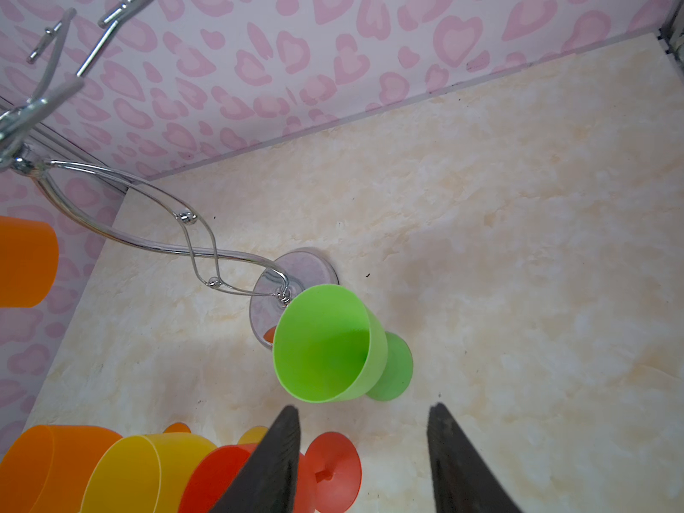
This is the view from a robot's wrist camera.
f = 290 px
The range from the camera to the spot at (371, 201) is 459 millimetres.
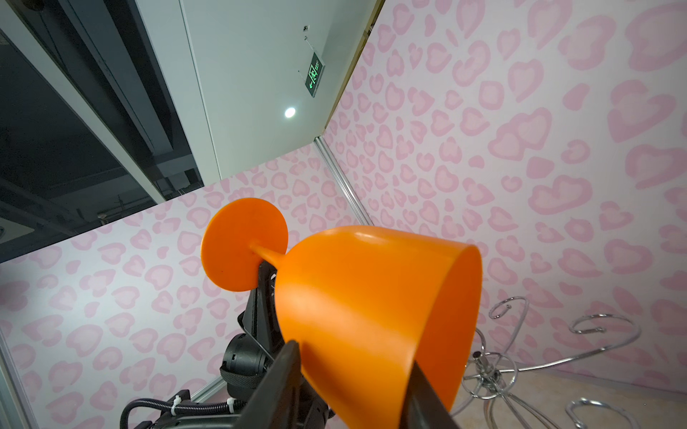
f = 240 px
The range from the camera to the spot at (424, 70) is 588 millimetres.
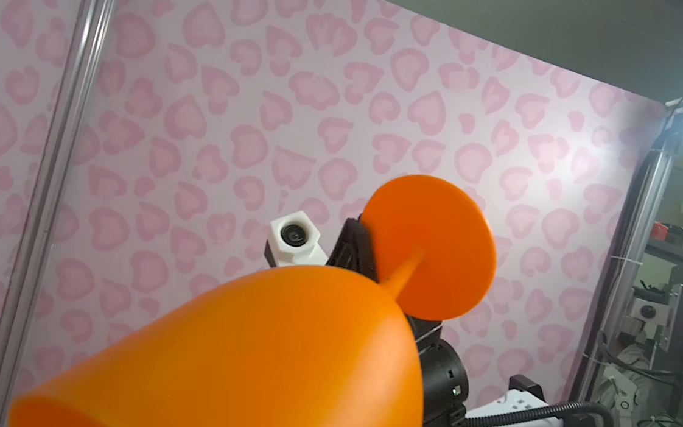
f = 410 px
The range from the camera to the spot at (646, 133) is 766 millimetres.
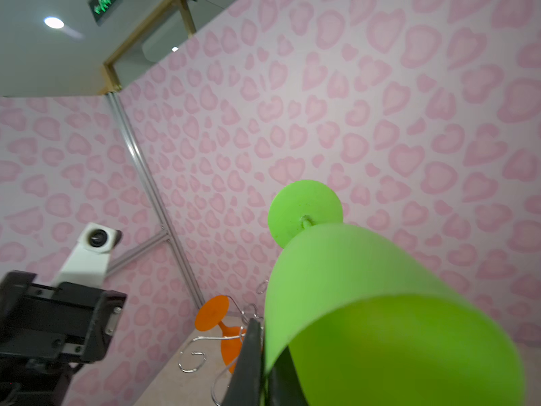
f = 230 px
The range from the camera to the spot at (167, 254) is 983 millimetres.
